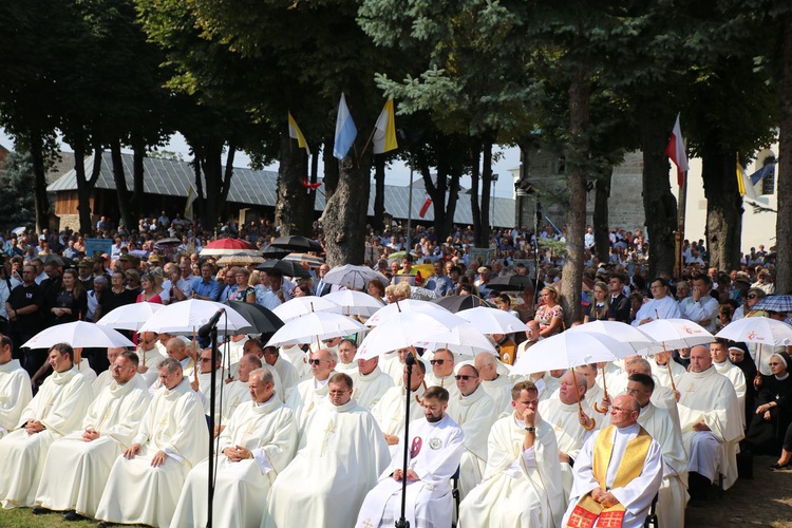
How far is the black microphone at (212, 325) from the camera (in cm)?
658.6
